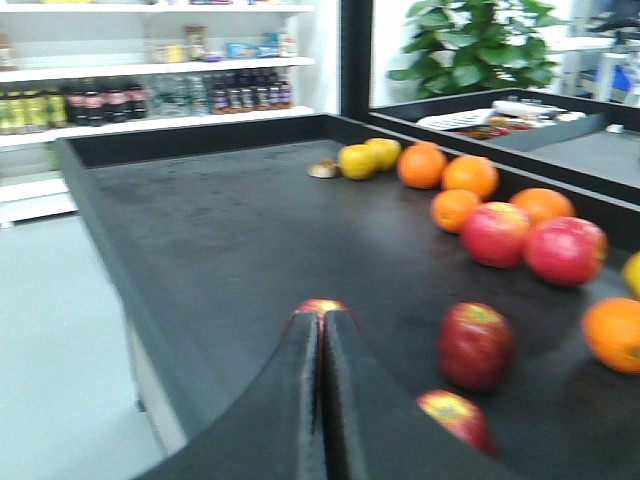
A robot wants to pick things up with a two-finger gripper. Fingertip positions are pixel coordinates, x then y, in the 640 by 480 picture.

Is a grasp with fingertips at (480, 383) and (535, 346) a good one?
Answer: No

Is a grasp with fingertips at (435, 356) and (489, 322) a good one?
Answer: Yes

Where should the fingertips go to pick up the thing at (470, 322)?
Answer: [[431, 325], [521, 362]]

